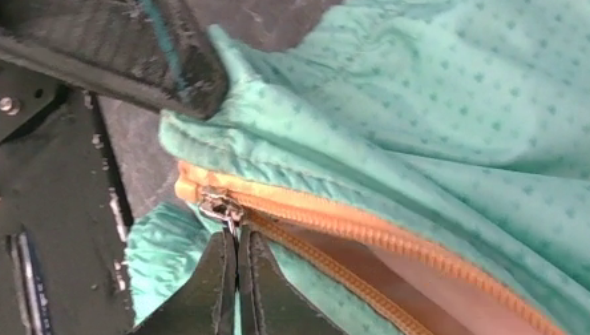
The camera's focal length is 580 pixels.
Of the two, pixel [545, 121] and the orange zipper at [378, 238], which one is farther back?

Pixel [545, 121].

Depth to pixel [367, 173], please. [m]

About 0.143 m.

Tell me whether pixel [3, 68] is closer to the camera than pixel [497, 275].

Nope.

